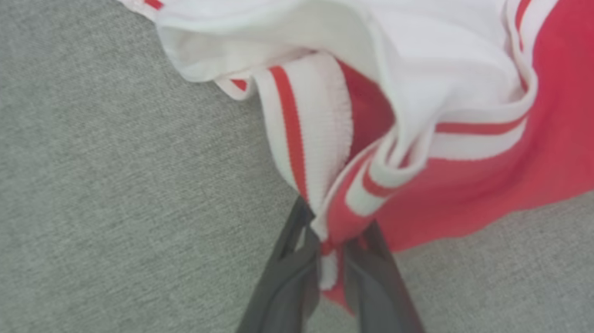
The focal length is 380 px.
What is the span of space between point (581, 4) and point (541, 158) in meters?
0.067

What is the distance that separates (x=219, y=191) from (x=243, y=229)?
17mm

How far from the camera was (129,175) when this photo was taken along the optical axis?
0.147m

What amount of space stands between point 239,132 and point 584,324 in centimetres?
16.2

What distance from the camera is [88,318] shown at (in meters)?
0.142

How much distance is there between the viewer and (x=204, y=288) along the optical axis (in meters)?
0.142

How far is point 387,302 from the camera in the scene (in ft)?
0.219

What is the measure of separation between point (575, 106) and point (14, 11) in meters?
0.224

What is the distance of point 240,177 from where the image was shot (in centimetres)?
14.5

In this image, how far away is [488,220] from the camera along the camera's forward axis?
140 millimetres

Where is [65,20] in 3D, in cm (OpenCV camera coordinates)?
(-8.9, -5.6, 15.5)

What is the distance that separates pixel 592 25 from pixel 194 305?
0.631 ft

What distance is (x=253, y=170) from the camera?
145 mm

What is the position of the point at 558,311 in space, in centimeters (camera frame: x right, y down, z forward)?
(10.7, 6.0, 14.0)

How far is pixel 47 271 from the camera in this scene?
0.145 m

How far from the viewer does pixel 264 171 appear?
0.145 m

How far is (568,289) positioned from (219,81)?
16.3 centimetres

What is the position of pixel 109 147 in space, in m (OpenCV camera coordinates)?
(-0.069, -0.007, 0.148)
